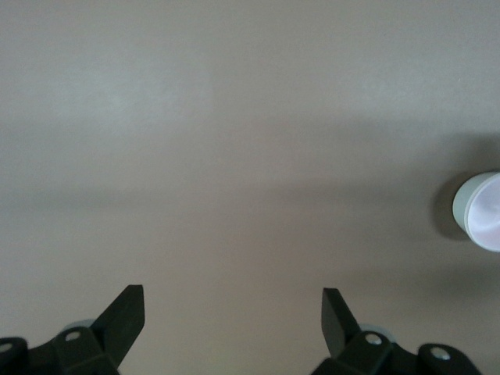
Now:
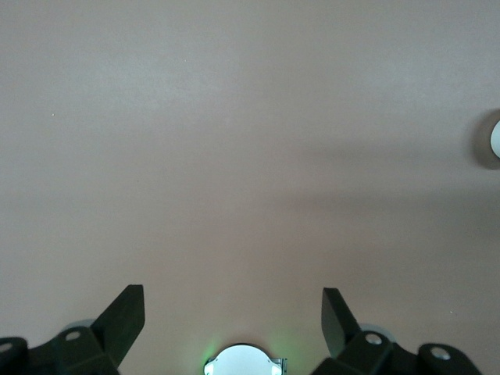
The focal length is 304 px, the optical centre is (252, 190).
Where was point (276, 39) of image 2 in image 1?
[174, 85]
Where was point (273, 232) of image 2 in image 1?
[189, 320]
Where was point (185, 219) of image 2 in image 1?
[77, 306]
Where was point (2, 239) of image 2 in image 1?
out of view
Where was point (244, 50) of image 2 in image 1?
[134, 99]
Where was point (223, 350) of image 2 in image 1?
out of view
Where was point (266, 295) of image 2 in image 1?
out of view
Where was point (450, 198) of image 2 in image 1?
[407, 275]
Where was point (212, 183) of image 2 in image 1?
[108, 263]
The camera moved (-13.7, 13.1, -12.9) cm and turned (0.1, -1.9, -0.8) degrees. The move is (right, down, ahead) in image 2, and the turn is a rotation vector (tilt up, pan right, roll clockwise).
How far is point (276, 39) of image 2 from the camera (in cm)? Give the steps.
Match in image 1: (174, 85)
Lens distortion: small
Without the rotation = (174, 85) rotated by (-0.1, 1.9, 0.8) degrees = (186, 85)
Parallax in x = 186 − 276 = -90 px
Pixels from centre = 186 − 252 = -66 px
Depth = (focal length × move right − pixels from centre × move ahead) ÷ parallax = (304 × (-13.7) − (-66) × (-12.9)) ÷ (-90) = (-4164.8 − 851.4) ÷ (-90) = -5016.2 ÷ (-90) = 55.7 cm
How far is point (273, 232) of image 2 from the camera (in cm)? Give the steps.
Match in image 1: (189, 320)
Lens distortion: small
Without the rotation = (189, 320) rotated by (-0.1, 1.9, 0.8) degrees = (198, 319)
Parallax in y = 319 − 232 = 87 px
Pixels from centre = 319 − 190 = 129 px
Depth = (focal length × move down − pixels from centre × move ahead) ÷ parallax = (304 × 13.1 − 129 × (-12.9)) ÷ 87 = (3982.4 − (-1664.1)) ÷ 87 = 5646.5 ÷ 87 = 64.9 cm
